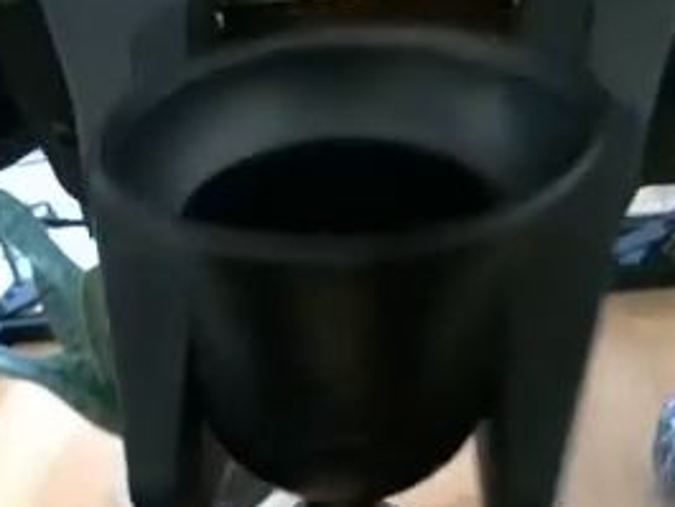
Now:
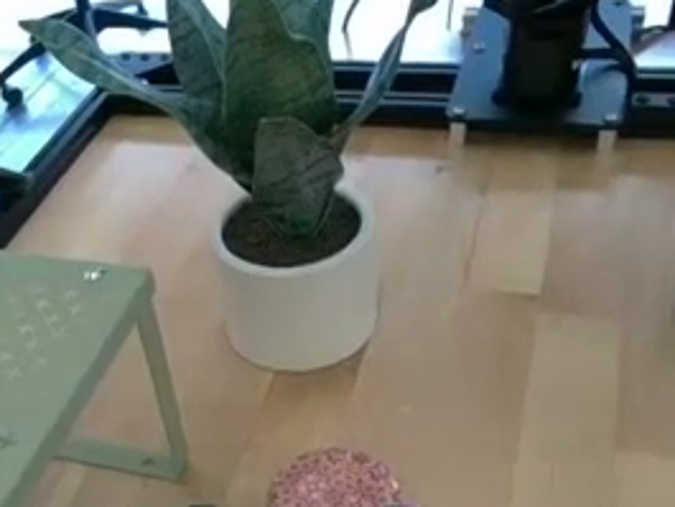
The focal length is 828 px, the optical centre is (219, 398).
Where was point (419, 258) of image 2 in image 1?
hidden
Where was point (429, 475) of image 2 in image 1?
out of view
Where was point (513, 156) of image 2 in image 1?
hidden
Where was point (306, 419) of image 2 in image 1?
out of view
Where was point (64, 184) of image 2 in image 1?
out of view
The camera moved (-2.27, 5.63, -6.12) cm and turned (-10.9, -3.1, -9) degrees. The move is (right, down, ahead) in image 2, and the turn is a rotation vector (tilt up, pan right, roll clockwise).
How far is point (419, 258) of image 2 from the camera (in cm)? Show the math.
In image 1: hidden, so can't triangulate
Depth ≈ 55.2 cm
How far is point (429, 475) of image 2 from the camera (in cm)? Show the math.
In image 1: out of view, so can't triangulate
Depth ≈ 43.0 cm
